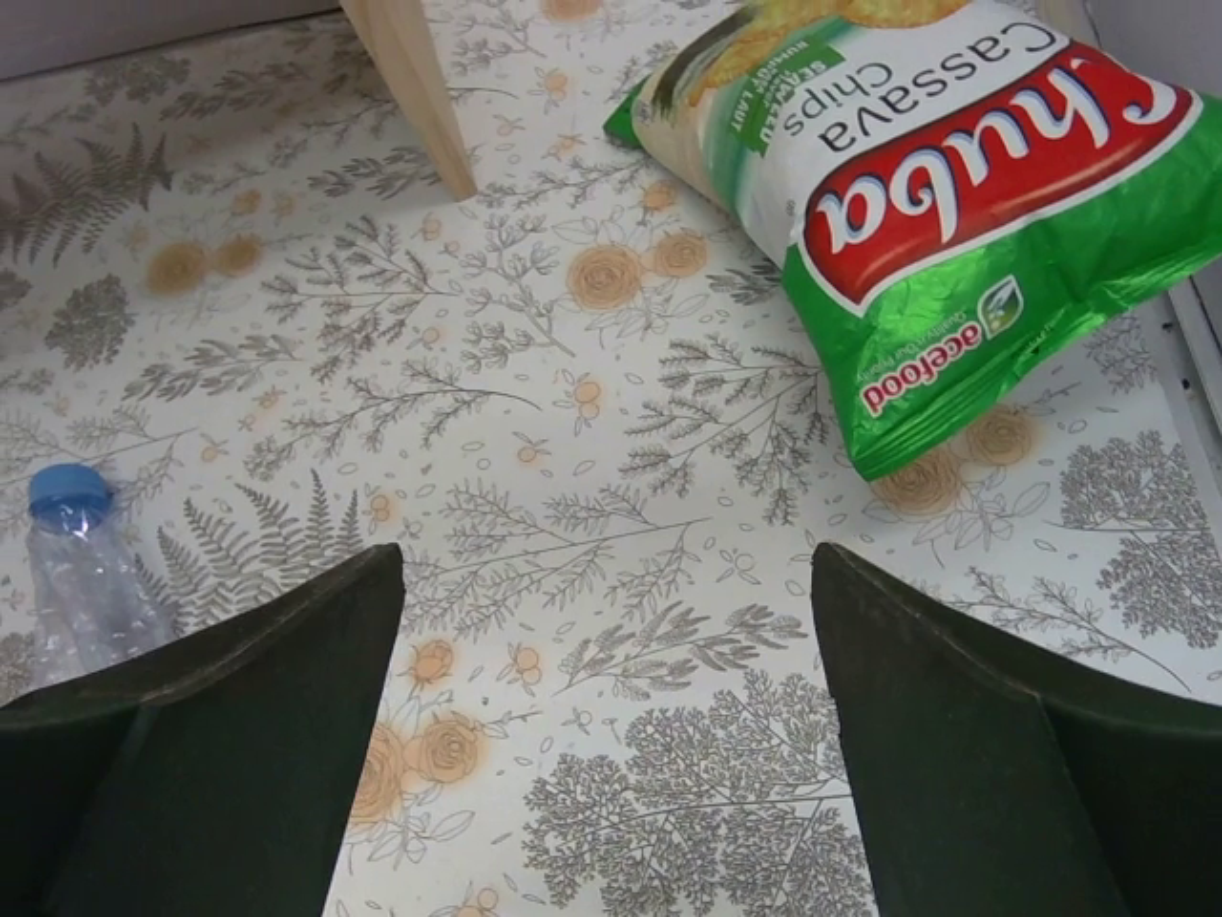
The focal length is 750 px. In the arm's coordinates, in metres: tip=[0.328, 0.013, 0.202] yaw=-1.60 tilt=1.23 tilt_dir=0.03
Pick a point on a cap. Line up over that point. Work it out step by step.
Cap: pixel (73, 486)
Spot straight below the gripper: (686, 660)
Gap right in the image ≈ -0.306 m
Gap up in the image ≈ 0.086 m
Image right, in the arm's axes = (cos(yaw), sin(yaw)) = (cos(-1.60), sin(-1.60)) = (-0.029, -1.000)
Image up, in the arm's axes = (-sin(yaw), cos(yaw)) = (1.000, -0.029)
Move = gap right × image right + gap up × image up = -0.306 × (-0.029, -1.000) + 0.086 × (1.000, -0.029) = (0.095, 0.304) m
New position = tip + move = (0.328, 0.013) + (0.095, 0.304) = (0.423, 0.317) m
Length of the move = √(0.095² + 0.304²) = 0.318 m
Lined up already (within 0.02 m)? 0.318 ≥ 0.02, so no
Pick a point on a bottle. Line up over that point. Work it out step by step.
Bottle: pixel (100, 619)
Spot straight below the gripper: (686, 660)
Gap right in the image ≈ -0.298 m
Gap up in the image ≈ 0.023 m
Image right, in the arm's axes = (cos(yaw), sin(yaw)) = (cos(-1.60), sin(-1.60)) = (-0.029, -1.000)
Image up, in the arm's axes = (-sin(yaw), cos(yaw)) = (1.000, -0.029)
Move = gap right × image right + gap up × image up = -0.298 × (-0.029, -1.000) + 0.023 × (1.000, -0.029) = (0.032, 0.297) m
New position = tip + move = (0.328, 0.013) + (0.032, 0.297) = (0.360, 0.310) m
Length of the move = √(0.032² + 0.297²) = 0.299 m
Lined up already (within 0.02 m)? 0.299 ≥ 0.02, so no
